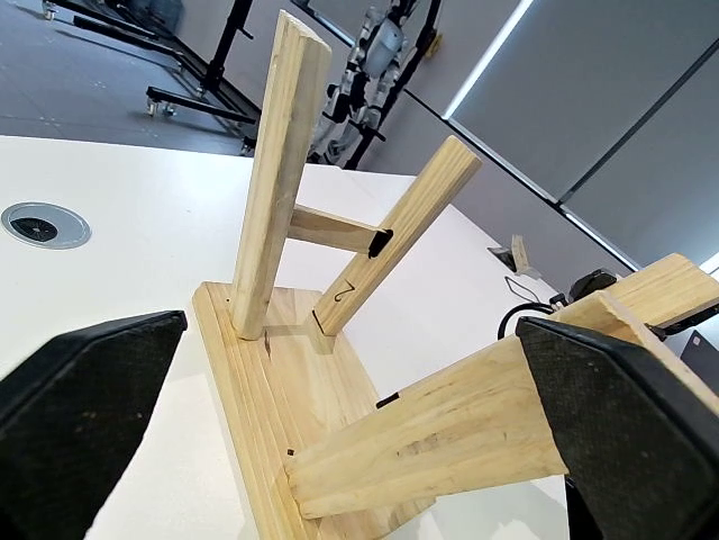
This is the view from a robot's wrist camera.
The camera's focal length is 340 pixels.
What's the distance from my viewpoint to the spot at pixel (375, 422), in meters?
Around 0.169 m
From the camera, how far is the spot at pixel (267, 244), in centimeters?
Around 22.8 cm
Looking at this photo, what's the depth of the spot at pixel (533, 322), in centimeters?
Around 9.0 cm
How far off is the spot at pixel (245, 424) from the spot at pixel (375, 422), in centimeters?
Around 10.9 cm
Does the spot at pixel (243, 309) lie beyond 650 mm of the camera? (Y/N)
N
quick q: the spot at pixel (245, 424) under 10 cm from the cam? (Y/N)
N
